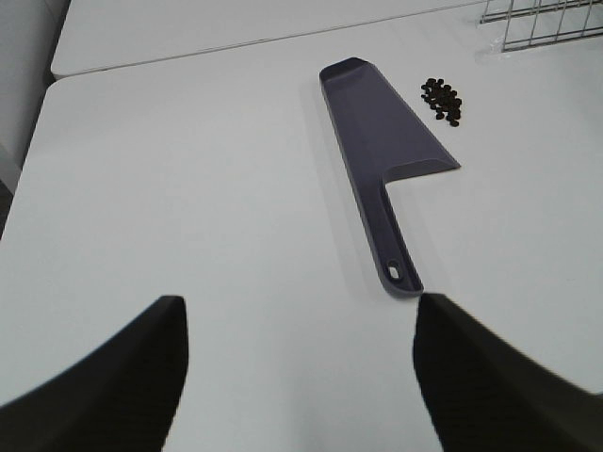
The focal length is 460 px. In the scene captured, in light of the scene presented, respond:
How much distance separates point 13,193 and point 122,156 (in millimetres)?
143

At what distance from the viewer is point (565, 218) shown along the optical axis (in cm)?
44.3

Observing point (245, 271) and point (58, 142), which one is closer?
point (245, 271)

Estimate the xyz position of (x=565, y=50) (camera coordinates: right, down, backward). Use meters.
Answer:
(0.351, -0.205, -0.619)

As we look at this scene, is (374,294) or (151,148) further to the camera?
(151,148)

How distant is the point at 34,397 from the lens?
2.89 inches

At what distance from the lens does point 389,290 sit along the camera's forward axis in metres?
0.409

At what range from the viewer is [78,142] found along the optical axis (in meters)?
0.580

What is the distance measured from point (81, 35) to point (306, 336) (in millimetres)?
640

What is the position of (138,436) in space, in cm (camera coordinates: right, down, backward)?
(-3.0, 4.3, -8.8)

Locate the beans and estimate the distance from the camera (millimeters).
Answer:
[442,100], 569 millimeters

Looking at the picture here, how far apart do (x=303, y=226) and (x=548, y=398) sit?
0.393 metres

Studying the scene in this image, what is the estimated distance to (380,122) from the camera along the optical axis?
1.809 ft

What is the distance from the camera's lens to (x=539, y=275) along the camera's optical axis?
40.7cm

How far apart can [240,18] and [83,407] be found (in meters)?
0.758

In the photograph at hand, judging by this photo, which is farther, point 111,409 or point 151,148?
point 151,148

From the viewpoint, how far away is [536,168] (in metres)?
0.488

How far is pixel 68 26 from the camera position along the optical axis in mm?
779

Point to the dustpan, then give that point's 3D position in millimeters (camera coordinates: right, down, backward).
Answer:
[382, 156], at (91, -54, -515)
